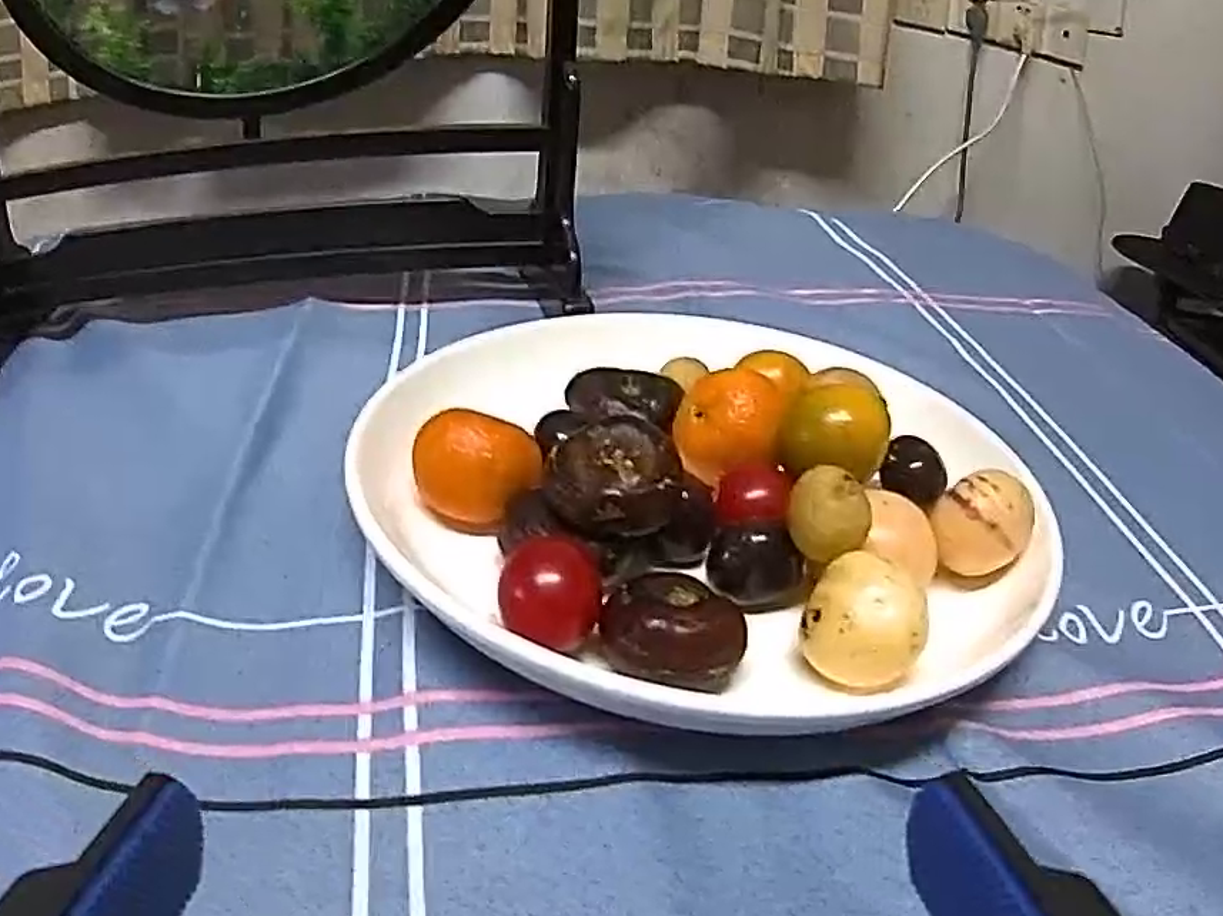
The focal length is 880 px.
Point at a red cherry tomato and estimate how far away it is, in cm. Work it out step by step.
Pixel: (547, 592)
Endpoints: (498, 594), (600, 594)
Size in the image = 600 - 498 = 102 px
Actual size ~ 2.8 cm
Depth = focal length * actual size / size in the image = 880 * 2.8 / 102 = 24.2 cm
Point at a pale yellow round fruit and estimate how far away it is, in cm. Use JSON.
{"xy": [982, 521], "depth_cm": 26.8}
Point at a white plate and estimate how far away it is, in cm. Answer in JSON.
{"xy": [515, 373], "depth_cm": 37.9}
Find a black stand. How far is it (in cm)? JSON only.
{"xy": [16, 290], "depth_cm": 43.9}
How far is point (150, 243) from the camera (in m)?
0.45
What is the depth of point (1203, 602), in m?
0.28
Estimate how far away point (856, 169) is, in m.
1.10
